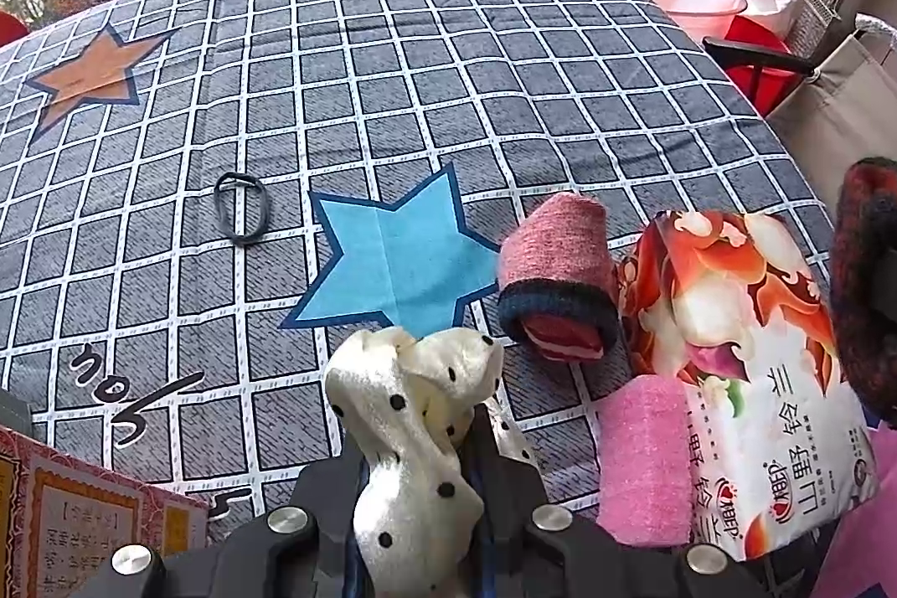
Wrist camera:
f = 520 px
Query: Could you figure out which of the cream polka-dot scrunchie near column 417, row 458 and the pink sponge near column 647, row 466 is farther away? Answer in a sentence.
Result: Of the two, the cream polka-dot scrunchie near column 417, row 458 and the pink sponge near column 647, row 466, the farther is the pink sponge.
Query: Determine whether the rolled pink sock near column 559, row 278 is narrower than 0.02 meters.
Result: no
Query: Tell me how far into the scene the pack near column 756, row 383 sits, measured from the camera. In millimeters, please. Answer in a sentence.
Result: The camera sees the pack near column 756, row 383 at a depth of 169 millimeters.
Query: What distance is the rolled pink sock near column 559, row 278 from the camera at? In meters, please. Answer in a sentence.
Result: The rolled pink sock near column 559, row 278 lies at roughly 0.208 meters from the camera.
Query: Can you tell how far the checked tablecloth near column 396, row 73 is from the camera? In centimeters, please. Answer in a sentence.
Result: Relative to the camera, the checked tablecloth near column 396, row 73 sits at a depth of 34.8 centimeters.
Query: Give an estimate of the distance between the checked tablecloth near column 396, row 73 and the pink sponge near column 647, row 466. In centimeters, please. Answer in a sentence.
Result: Measured in 3D, the distance from the checked tablecloth near column 396, row 73 to the pink sponge near column 647, row 466 is 30.1 centimeters.
